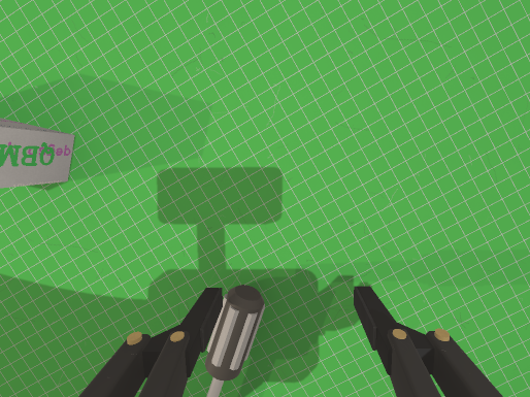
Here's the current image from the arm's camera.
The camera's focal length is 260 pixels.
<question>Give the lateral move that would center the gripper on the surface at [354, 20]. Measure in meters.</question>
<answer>The sideways correction needed to align the end effector with the surface at [354, 20] is 0.035 m right.</answer>
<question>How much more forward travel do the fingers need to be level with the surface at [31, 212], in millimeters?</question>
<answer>Projected onto the approach axis, the distance from the fingertips to the surface at [31, 212] comes to 27 mm.</answer>
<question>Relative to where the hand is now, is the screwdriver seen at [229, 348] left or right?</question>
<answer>Measured against the claw, the screwdriver seen at [229, 348] lies left.</answer>
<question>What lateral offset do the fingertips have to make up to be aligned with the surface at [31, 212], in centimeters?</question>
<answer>Laterally, the surface at [31, 212] lies away from the gripper tips by 14.8 cm left.</answer>
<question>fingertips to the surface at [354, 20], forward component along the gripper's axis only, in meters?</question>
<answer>Looking down the gripper's axis, the fingertips are behind the surface at [354, 20] by 0.025 m.</answer>
